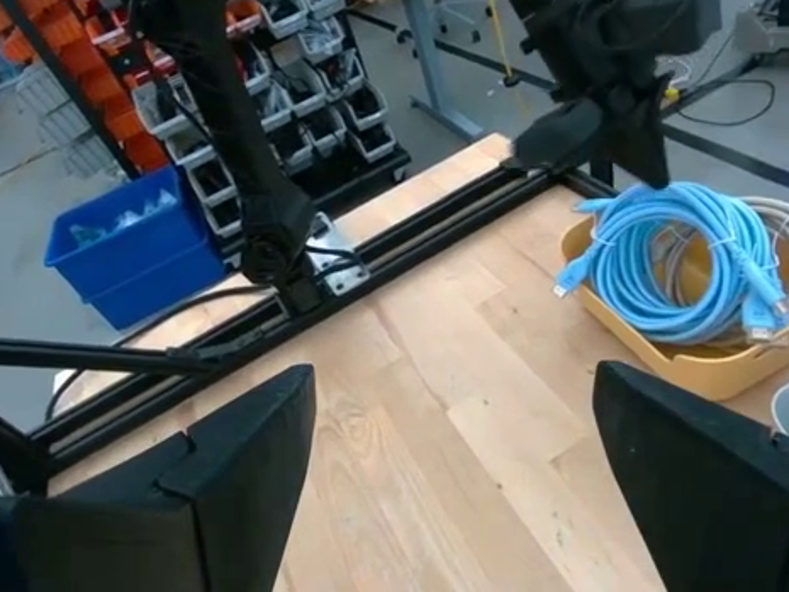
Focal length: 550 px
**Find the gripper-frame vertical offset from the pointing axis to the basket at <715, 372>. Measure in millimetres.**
The gripper's vertical error to the basket at <715, 372>, expressed in its own frame, is 147 mm down.

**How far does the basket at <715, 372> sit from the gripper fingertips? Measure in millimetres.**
From the end effector fingertips to the basket at <715, 372> it is 381 mm.

